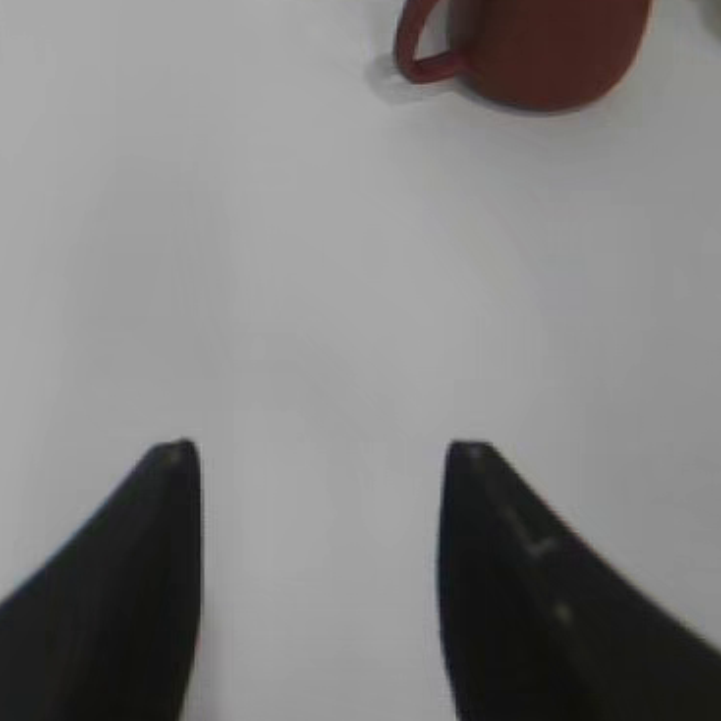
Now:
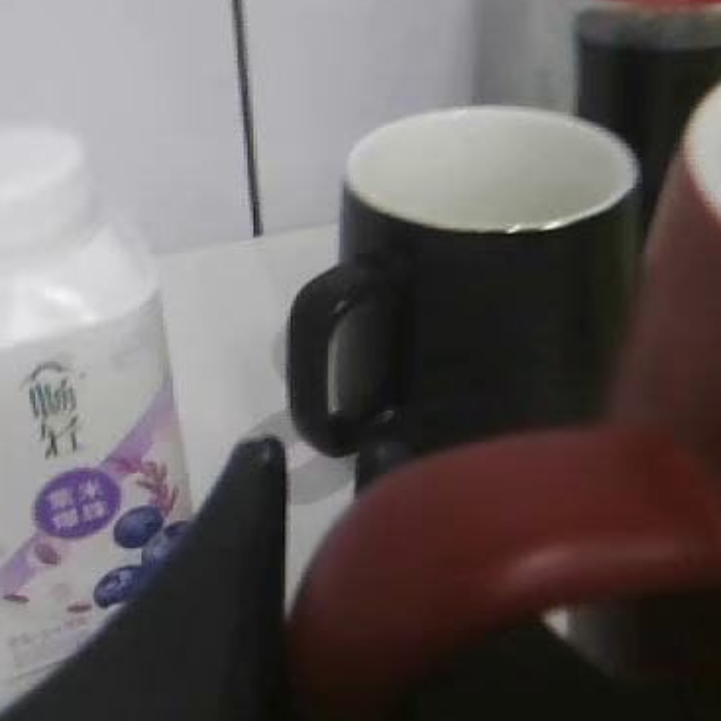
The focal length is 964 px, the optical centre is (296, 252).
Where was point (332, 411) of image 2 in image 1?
out of view
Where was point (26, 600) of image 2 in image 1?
out of view
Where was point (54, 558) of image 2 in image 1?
out of view
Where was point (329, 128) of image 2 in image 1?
out of view
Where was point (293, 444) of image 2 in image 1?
out of view
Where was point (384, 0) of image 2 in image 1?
out of view
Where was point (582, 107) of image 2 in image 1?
out of view
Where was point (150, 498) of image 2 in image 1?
out of view
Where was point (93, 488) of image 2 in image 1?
out of view
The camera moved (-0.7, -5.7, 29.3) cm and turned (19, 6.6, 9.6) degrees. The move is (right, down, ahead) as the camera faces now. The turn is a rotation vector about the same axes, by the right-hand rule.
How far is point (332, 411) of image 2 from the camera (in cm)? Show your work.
Same point in image 1: out of view, so can't triangulate
Estimated depth ≈ 26.3 cm
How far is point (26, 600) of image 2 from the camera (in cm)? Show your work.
Same point in image 1: out of view, so can't triangulate
Estimated depth ≈ 22.5 cm
